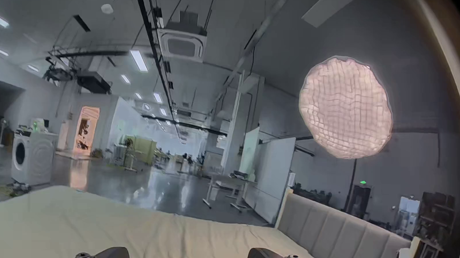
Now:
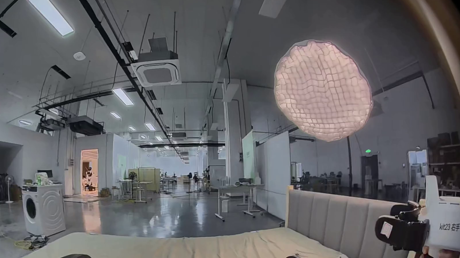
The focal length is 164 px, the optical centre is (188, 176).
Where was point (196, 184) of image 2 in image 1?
[189, 166]
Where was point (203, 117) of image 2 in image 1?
[212, 103]
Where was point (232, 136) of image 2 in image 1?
[236, 128]
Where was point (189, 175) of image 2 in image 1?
[184, 155]
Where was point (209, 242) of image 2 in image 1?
[200, 225]
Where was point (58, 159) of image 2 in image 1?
[58, 110]
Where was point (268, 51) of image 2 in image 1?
[296, 57]
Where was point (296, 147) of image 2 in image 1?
[296, 156]
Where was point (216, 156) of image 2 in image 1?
[215, 143]
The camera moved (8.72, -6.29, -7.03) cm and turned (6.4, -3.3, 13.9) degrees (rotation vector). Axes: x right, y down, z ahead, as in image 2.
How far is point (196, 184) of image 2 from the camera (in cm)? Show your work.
Match in image 1: (189, 166)
Lens distortion: small
With the camera's turn undone = (189, 166) rotated by (-6.4, 3.3, -13.9) degrees = (198, 183)
Parallax in x = 198 - 196 = 2 px, too small to triangulate
Depth by eye: about 769.1 cm
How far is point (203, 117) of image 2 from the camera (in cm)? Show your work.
Match in image 1: (212, 103)
Lens distortion: too large to triangulate
Depth by eye: about 872.3 cm
